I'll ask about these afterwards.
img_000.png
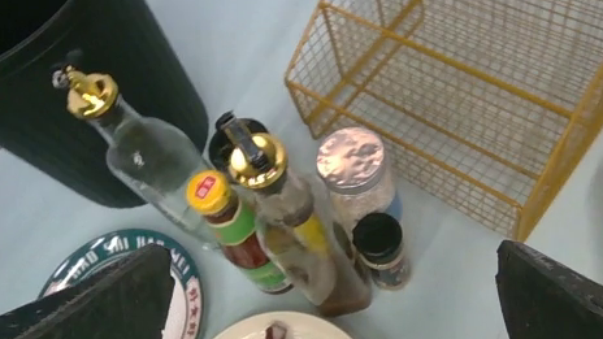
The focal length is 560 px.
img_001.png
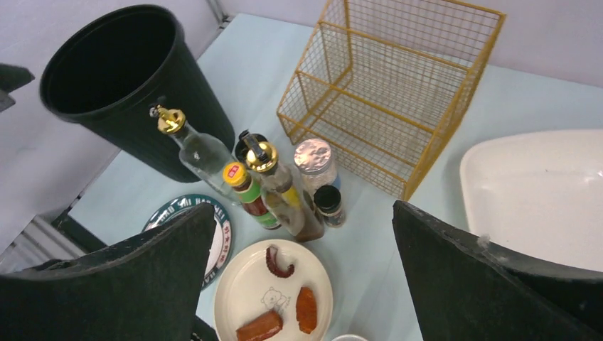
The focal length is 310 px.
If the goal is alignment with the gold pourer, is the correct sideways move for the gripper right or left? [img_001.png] left
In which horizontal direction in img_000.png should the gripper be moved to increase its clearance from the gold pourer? right
